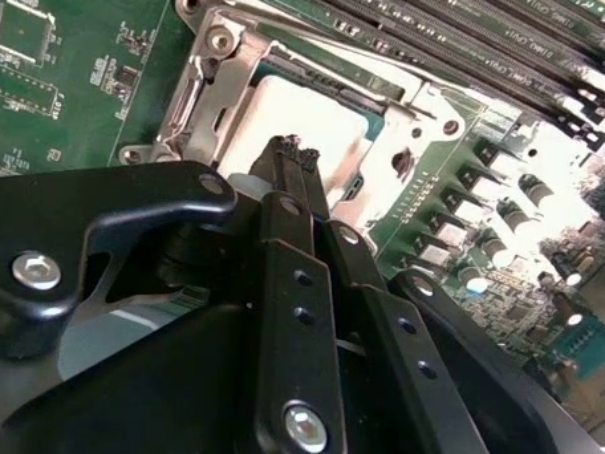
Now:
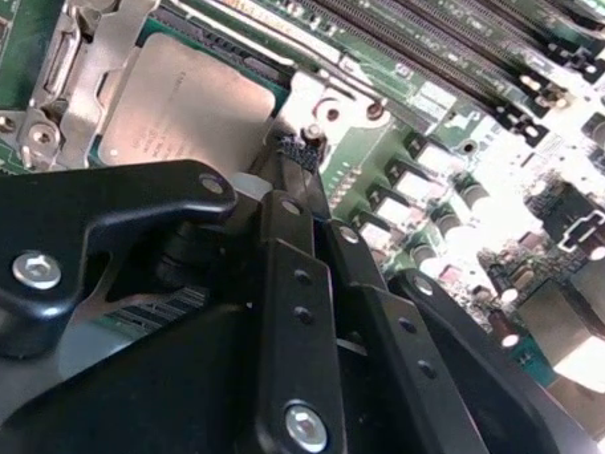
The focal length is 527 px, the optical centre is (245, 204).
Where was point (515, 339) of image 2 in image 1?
[579, 317]
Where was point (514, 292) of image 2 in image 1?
[577, 276]
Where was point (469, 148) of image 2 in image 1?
[533, 152]
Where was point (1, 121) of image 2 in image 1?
[127, 154]
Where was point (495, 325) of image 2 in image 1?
[560, 306]
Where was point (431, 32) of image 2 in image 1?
[499, 57]
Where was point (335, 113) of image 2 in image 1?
[418, 131]
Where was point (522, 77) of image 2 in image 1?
[579, 91]
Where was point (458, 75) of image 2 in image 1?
[523, 92]
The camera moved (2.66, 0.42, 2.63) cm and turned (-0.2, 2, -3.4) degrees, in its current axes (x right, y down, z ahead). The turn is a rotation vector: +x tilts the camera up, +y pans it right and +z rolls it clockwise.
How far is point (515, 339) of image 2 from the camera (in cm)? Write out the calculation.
In image 1: (579, 317)
Lens distortion: small
With the camera's turn undone = (579, 317) rotated by (0.2, -2, 3.4) degrees = (547, 331)
Shift in x = 547 - 515 = 32 px
Pixels from centre = 547 - 245 = 302 px
Depth = (focal length · move right - pixels from centre · move ahead) / shift = (527 · 2.66 - 302 · 2.63) / 32 = (1401.82 - 794.26) / 32 = 607.56 / 32 = 19.0 cm
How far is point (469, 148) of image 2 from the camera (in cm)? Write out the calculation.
In image 1: (533, 152)
Lens distortion: small
With the camera's turn undone = (533, 152) rotated by (0.2, -2, 3.4) degrees = (512, 167)
Shift in x = 512 - 469 = 43 px
Pixels from centre = 512 - 245 = 267 px
Depth = (focal length · move right - pixels from centre · move ahead) / shift = (527 · 2.66 - 267 · 2.63) / 43 = (1401.82 - 702.21) / 43 = 699.61 / 43 = 16.3 cm
